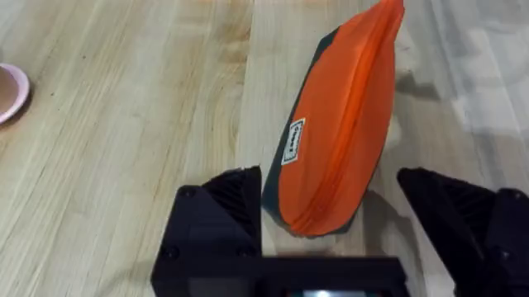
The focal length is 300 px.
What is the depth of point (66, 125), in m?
0.29
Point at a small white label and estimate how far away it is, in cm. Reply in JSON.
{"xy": [296, 126], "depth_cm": 24.1}
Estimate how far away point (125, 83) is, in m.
0.31
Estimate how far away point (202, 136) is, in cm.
28.8
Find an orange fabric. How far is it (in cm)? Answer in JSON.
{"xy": [345, 100], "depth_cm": 19.8}
